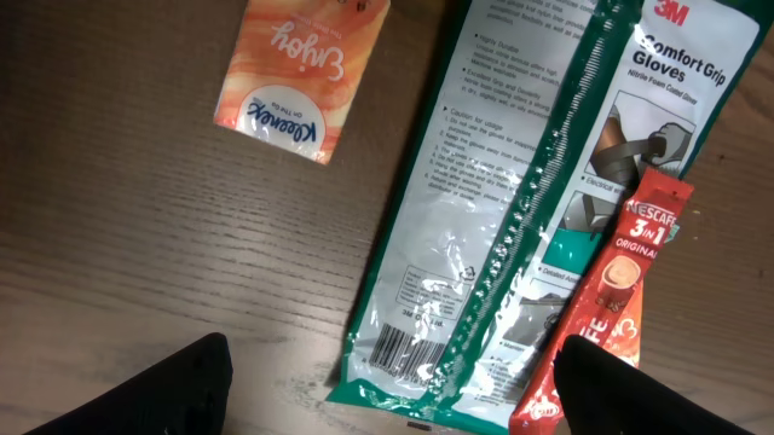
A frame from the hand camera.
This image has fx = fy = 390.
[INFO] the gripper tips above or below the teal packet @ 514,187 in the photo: Below.
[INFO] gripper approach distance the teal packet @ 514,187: 10cm.
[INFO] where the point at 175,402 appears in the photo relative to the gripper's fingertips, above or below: Below.
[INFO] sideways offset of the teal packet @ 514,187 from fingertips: Right by 6cm.
